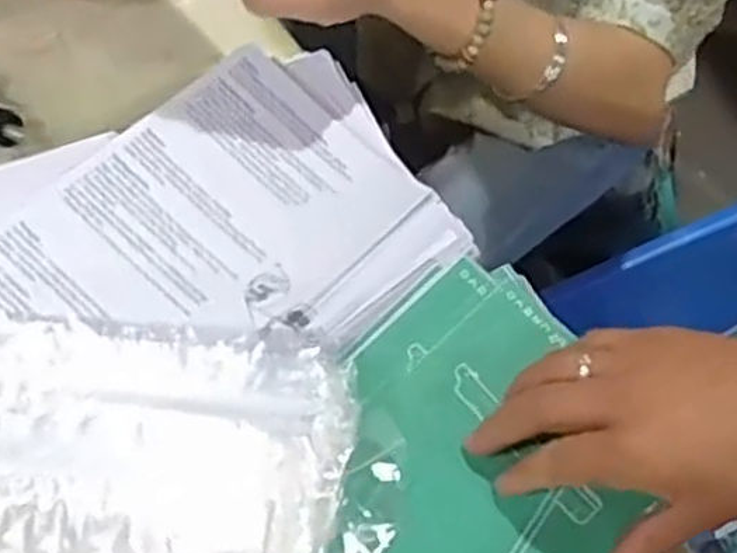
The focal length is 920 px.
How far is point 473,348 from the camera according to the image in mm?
431

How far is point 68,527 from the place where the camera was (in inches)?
15.86

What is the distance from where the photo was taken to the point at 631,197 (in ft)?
3.705

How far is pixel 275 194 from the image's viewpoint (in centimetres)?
50.9

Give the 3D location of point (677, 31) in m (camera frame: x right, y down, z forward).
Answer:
(0.211, -0.170, 0.606)

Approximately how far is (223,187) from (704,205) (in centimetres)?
98.4

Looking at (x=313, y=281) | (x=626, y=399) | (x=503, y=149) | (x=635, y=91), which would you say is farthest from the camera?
(x=503, y=149)

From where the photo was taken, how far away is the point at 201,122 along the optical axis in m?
0.524

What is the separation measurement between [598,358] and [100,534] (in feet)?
0.683

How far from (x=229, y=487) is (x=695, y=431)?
184 mm

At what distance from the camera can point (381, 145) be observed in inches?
20.87

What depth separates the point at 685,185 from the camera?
4.294 ft

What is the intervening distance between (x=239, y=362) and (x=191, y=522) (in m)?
0.069

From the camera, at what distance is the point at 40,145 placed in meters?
0.586

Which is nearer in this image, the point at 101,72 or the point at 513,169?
the point at 101,72

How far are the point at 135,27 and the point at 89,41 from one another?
2.8cm

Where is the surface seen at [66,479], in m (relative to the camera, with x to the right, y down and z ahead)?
(-0.114, 0.081, 0.405)

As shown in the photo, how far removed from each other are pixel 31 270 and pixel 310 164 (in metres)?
0.141

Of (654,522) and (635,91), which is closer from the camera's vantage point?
(654,522)

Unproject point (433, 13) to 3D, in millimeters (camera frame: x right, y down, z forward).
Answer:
(38, -144, 514)

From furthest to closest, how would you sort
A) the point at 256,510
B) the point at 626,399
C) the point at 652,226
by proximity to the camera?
the point at 652,226 > the point at 256,510 > the point at 626,399

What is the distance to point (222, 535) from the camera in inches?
15.04

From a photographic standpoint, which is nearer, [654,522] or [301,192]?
[654,522]
